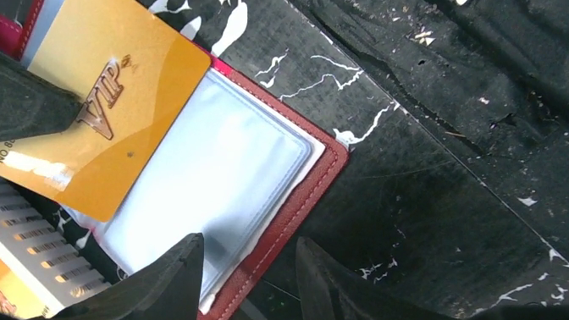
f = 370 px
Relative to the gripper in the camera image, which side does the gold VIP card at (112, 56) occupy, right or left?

Left.

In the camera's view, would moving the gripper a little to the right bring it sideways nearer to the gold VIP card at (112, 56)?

No.

